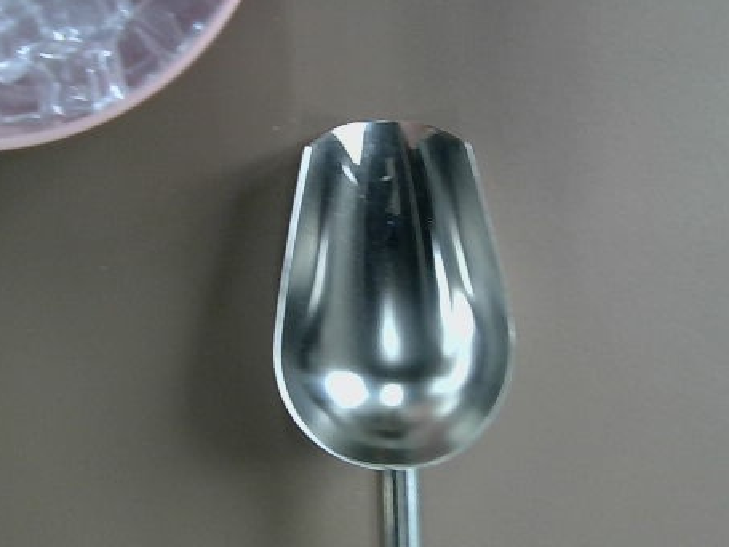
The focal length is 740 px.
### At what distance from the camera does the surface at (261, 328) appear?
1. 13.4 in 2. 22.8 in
1

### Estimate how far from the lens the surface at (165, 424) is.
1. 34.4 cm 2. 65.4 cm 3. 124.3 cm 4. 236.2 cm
1

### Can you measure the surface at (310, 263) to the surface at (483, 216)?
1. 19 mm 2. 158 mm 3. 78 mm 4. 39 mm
3

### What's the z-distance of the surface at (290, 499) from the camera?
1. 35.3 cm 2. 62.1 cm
1

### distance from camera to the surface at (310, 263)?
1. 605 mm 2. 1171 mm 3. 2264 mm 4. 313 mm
4

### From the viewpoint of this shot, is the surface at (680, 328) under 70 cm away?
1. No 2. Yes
2

